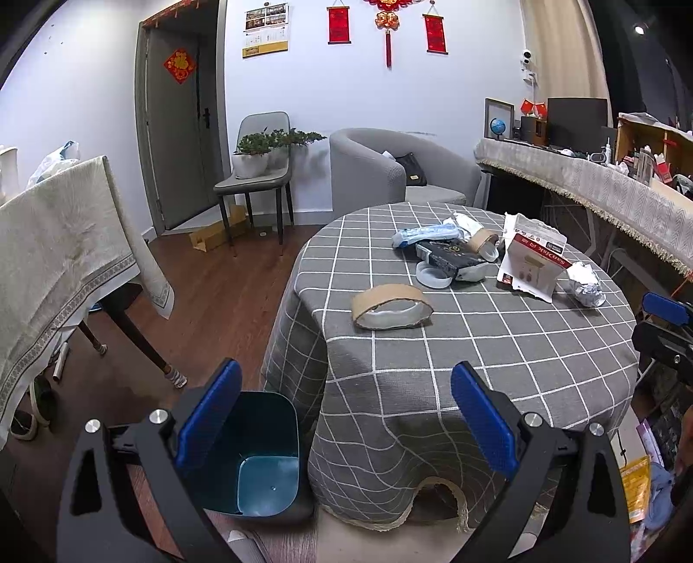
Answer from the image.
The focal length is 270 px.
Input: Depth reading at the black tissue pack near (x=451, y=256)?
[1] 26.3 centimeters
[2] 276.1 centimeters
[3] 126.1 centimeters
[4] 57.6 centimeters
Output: 1
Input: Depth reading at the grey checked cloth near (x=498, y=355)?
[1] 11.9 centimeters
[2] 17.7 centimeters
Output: 2
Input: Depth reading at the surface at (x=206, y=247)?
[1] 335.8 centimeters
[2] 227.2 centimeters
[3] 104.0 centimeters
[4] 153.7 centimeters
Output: 4
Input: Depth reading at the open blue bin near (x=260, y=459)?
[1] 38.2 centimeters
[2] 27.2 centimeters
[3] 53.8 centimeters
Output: 3
